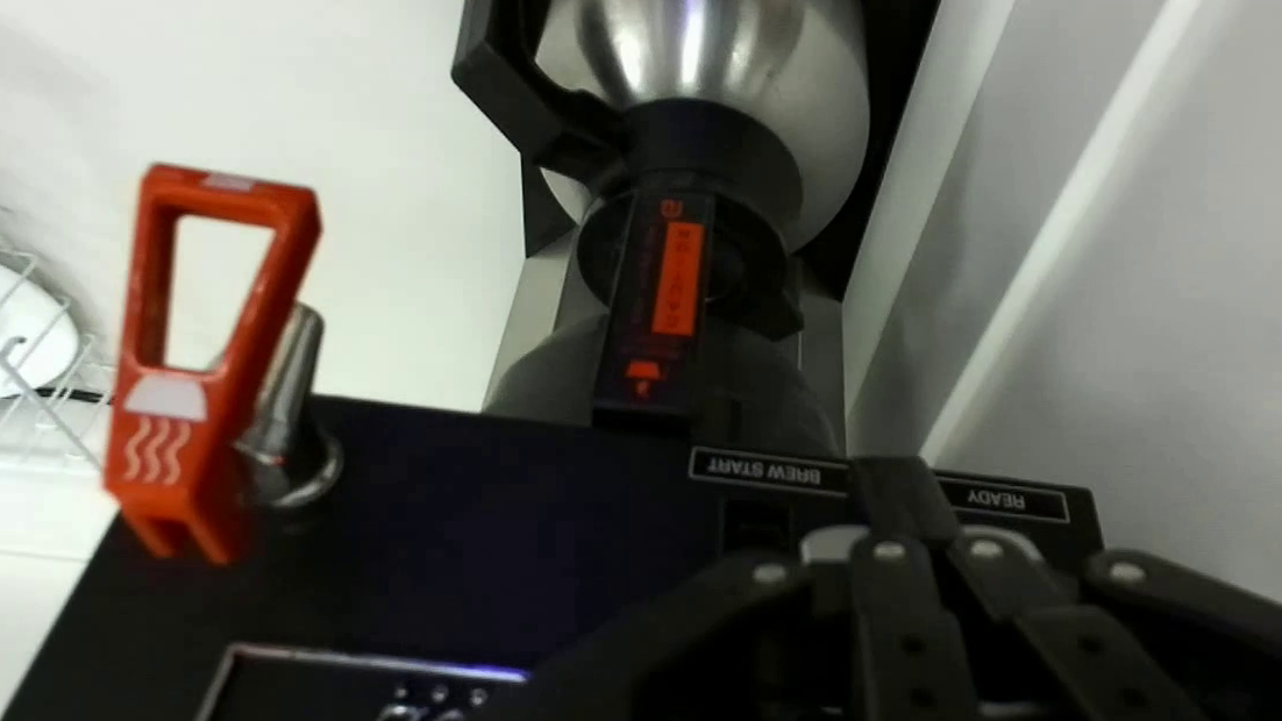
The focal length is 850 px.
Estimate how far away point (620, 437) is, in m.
0.20
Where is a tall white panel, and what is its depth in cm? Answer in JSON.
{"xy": [1212, 292], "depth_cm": 27.8}
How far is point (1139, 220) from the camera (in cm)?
32.6
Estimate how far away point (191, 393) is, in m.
0.14
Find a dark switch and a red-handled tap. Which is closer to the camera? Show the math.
Dark switch: pixel (757, 526), depth: about 18.9 cm
Red-handled tap: pixel (218, 372), depth: about 13.9 cm
Compare the depths: 13.9 < 18.9
Closer: red-handled tap
